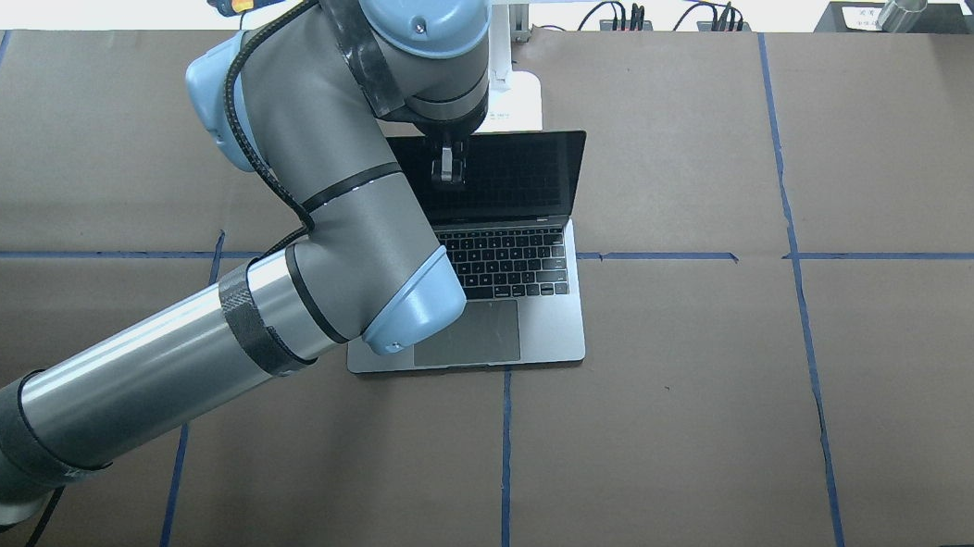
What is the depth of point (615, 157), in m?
0.957
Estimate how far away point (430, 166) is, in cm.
93.2
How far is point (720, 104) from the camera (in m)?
0.991
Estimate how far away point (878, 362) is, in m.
0.850
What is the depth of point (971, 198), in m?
0.935
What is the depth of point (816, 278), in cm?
89.1
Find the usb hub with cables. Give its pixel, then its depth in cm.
(636, 12), 113.4 cm
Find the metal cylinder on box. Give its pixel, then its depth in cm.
(895, 16), 107.6 cm
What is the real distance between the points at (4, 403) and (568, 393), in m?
0.567
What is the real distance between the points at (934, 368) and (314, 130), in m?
0.823
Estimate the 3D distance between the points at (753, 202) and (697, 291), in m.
0.168
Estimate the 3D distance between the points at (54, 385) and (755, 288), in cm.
78.3
